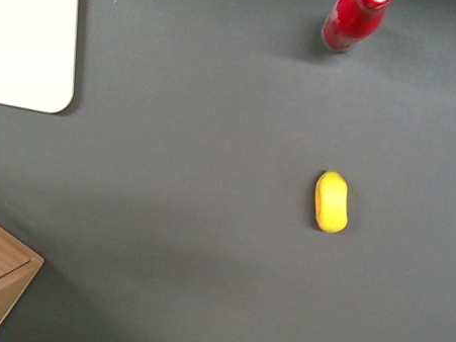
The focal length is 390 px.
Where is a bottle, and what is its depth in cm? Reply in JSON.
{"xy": [356, 15], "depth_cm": 37.7}
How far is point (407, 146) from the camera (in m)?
0.543
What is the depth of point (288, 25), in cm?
50.6
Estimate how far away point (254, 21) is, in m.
0.506
